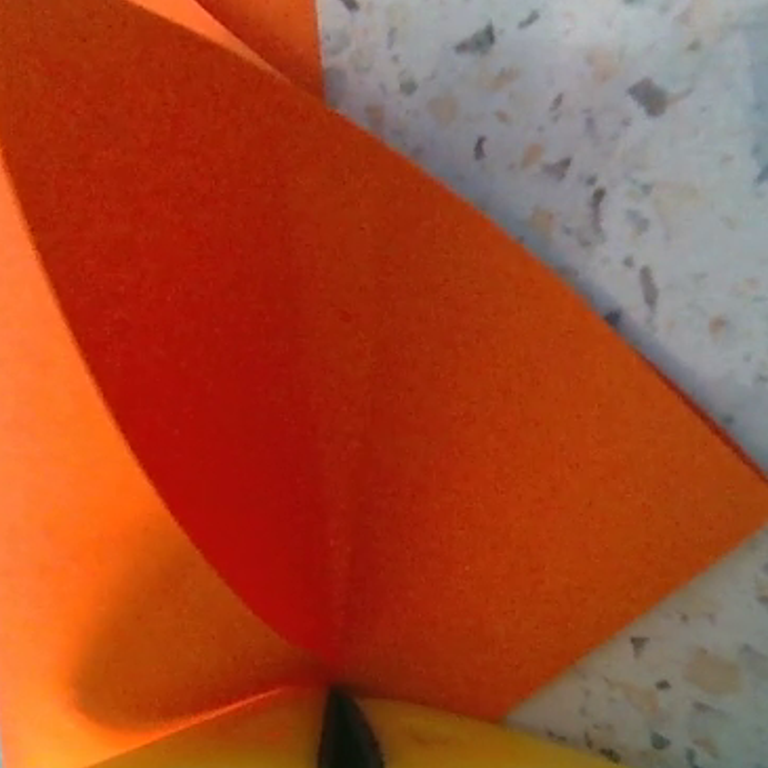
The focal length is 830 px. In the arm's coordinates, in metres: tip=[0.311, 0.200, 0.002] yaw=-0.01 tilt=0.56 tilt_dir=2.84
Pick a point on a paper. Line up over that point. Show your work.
Paper: at (293, 432)
Going straight down, the gripper lands at: (354, 726)
Error right in the picture ≈ -0.001 m
Error up in the picture ≈ 0.037 m
Picture right, in the arm's axes = (cos(yaw), sin(yaw)) = (cos(-0.01), sin(-0.01)) = (1.000, -0.010)
Picture up, in the arm's axes = (-sin(yaw), cos(yaw)) = (0.010, 1.000)
Move = error right × picture right + error up × picture up = -0.001 × (1.000, -0.010) + 0.037 × (0.010, 1.000) = (-0.001, 0.037) m
New position = tip + move = (0.311, 0.200) + (-0.001, 0.037) = (0.310, 0.237) m
Distance to move = √((-0.001)² + 0.037²) = 0.037 m
Lined up before moving (within 0.02 m)? 0.037 ≥ 0.02, so no
